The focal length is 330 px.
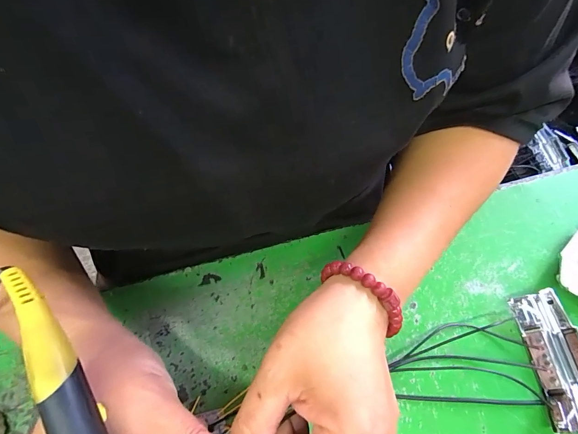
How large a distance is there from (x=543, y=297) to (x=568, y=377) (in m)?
0.059

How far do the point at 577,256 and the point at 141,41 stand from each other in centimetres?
34.6

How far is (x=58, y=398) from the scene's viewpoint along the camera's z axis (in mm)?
144

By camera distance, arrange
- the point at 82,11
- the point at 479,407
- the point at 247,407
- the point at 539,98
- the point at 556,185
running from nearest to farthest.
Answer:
1. the point at 82,11
2. the point at 247,407
3. the point at 539,98
4. the point at 479,407
5. the point at 556,185

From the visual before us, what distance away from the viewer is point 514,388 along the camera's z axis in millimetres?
226

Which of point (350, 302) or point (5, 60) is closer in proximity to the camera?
point (5, 60)

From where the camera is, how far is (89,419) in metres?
0.145

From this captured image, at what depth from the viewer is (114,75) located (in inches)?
5.51

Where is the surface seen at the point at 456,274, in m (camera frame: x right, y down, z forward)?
(0.149, 0.052, 0.275)

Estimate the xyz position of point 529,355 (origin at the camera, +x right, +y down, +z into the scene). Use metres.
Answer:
(0.189, 0.109, 0.234)

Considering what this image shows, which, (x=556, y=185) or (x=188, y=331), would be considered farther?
(x=556, y=185)

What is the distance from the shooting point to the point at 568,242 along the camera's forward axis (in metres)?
0.272

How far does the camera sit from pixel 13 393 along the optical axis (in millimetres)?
274

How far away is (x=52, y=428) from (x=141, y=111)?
133mm

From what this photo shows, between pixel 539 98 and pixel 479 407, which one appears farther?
pixel 479 407

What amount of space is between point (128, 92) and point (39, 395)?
0.414 ft

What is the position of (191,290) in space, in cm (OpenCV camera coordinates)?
(-8.3, 6.6, 29.8)

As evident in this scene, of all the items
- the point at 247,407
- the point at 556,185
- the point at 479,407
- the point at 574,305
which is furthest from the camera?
the point at 556,185

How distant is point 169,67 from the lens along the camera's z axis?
139 millimetres

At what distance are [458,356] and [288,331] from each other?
161mm

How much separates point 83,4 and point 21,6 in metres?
0.020

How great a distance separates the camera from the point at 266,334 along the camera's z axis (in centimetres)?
27.1

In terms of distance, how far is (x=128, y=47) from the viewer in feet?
0.447
